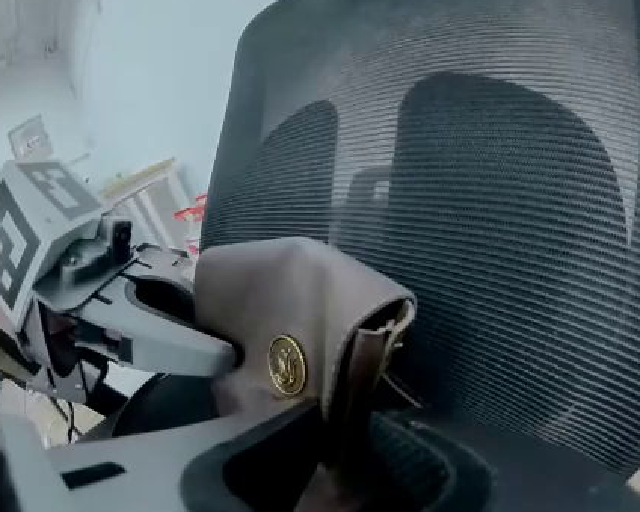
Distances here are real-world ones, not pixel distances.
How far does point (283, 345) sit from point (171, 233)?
6.414 feet

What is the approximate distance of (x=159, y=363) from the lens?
0.11m

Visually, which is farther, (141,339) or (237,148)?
(237,148)

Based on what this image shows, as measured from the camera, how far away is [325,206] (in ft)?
0.57

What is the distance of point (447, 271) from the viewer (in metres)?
0.12

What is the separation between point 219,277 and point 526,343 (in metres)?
0.18

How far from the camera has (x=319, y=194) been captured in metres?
0.18

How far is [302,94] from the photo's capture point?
0.20m

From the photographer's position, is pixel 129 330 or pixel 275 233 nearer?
pixel 129 330

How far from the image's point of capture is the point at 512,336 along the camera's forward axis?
0.09 metres

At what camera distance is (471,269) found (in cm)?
10.8

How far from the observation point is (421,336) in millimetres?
123

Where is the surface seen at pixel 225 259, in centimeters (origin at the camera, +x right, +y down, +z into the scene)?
(-6.0, 0.1, 14.1)

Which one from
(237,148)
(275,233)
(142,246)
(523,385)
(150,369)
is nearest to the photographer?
(523,385)

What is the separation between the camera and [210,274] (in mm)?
145

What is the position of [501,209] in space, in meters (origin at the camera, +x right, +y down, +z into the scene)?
(0.092, -0.027, 0.097)

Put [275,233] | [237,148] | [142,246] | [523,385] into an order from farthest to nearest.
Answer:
1. [142,246]
2. [237,148]
3. [275,233]
4. [523,385]

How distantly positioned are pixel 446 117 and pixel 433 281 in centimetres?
9.9

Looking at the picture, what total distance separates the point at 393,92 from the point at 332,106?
0.05 m

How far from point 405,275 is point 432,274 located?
17 millimetres

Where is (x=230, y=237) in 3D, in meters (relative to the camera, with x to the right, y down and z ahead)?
(-0.101, -0.022, 0.251)

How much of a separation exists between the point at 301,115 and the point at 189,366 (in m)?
0.21
